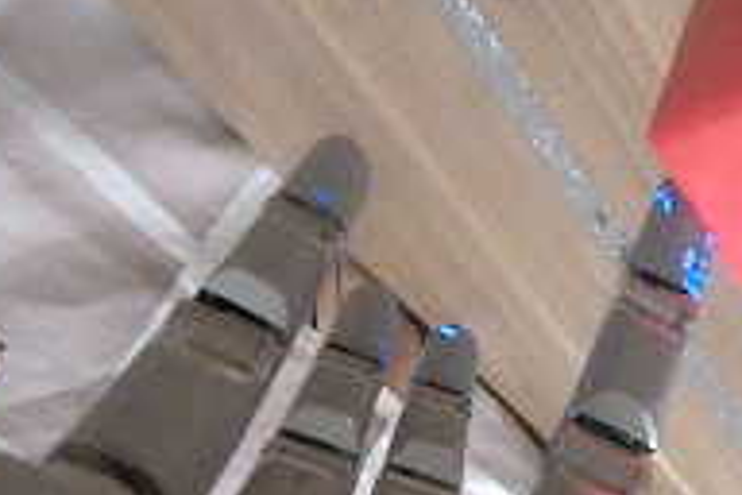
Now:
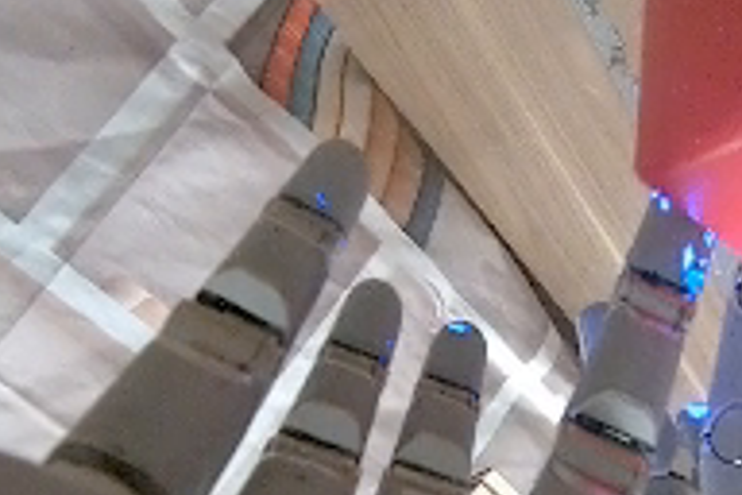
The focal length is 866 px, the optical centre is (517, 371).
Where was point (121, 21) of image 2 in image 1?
[134, 258]
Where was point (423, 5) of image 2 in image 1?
[424, 214]
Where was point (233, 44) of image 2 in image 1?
[236, 260]
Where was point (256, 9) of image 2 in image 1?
[254, 225]
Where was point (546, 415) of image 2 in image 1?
out of view
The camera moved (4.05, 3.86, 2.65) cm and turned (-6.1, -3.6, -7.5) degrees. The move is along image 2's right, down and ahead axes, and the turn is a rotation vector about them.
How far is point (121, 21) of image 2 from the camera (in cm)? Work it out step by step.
In image 1: (134, 258)
Lens distortion: small, but non-square pixels can throw off triangulation
Depth ≈ 48.0 cm
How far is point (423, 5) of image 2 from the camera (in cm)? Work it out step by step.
In image 1: (424, 214)
Lens distortion: small, but non-square pixels can throw off triangulation
Depth ≈ 44.5 cm
